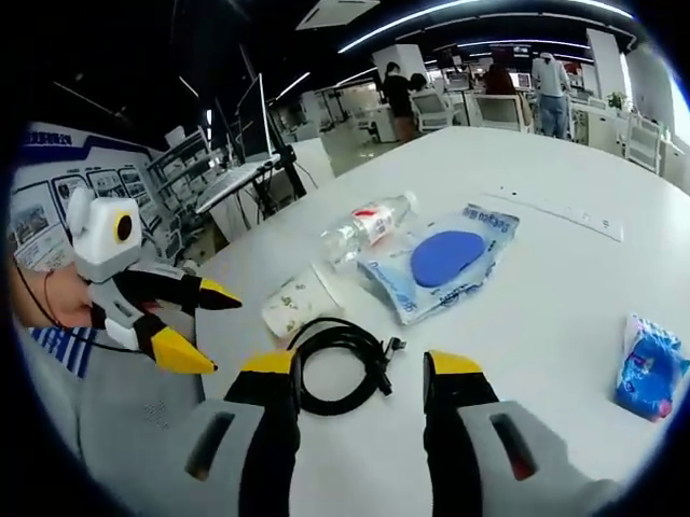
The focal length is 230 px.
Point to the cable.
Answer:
(340, 366)

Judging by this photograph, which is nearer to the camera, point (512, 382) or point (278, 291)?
point (512, 382)

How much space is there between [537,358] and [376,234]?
26.8cm

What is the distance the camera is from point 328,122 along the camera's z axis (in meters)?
4.602

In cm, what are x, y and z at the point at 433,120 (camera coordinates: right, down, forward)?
(97.7, -164.9, 242.8)

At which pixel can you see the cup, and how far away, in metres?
(297,305), 0.230 metres

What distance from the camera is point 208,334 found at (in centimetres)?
30.3

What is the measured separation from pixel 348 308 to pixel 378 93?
214.01 inches

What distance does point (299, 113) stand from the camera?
14.132 feet

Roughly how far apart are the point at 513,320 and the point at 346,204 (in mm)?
418

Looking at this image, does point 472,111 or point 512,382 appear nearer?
point 512,382

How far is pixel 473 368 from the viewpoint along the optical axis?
3.02 inches

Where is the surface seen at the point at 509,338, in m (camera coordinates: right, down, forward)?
(0.147, 0.085, 0.172)

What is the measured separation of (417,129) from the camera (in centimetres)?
305.9

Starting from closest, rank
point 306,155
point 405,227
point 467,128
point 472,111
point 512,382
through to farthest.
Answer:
point 512,382 < point 405,227 < point 467,128 < point 306,155 < point 472,111

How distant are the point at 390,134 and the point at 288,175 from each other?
3735mm

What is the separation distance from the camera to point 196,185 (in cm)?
374.6

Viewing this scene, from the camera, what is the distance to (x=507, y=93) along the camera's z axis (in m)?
1.226

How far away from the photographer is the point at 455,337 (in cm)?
19.7
